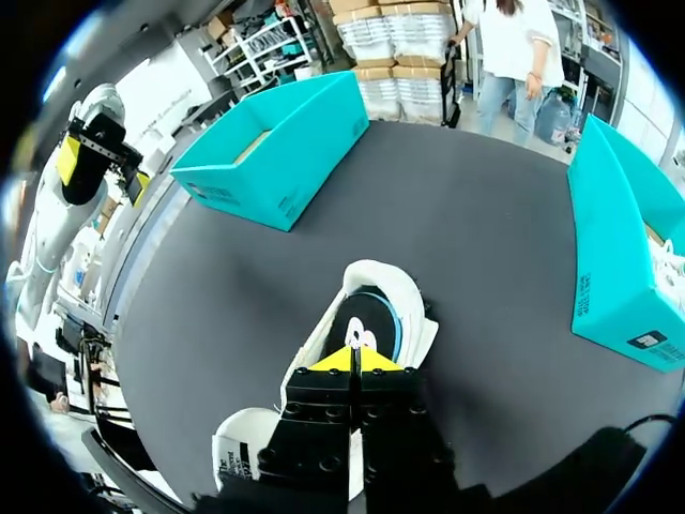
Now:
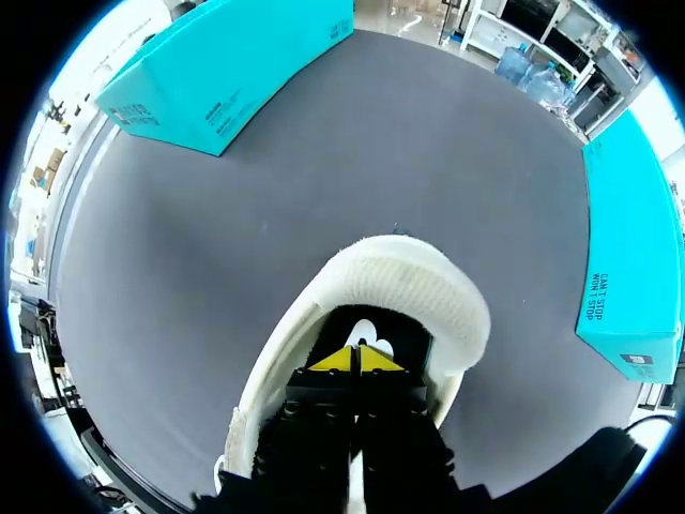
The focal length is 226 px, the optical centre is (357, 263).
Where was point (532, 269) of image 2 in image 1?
[512, 286]
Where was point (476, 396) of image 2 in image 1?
[474, 387]
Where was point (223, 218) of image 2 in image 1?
[294, 272]
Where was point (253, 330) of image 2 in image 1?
hidden
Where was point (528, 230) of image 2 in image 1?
[506, 258]
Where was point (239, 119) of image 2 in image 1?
[299, 206]
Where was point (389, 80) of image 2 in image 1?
[397, 167]
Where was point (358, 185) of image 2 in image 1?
[379, 248]
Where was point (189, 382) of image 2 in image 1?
[258, 381]
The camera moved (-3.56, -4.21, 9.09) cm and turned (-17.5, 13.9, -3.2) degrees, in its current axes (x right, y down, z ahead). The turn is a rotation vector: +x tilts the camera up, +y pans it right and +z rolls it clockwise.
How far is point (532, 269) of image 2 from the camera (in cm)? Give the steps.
Match in image 1: (512, 286)
Lens distortion: too large to triangulate
Estimated depth ≈ 15.7 cm
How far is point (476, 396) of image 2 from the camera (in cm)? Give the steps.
Match in image 1: (474, 387)
Lens distortion: too large to triangulate
Estimated depth ≈ 14.2 cm
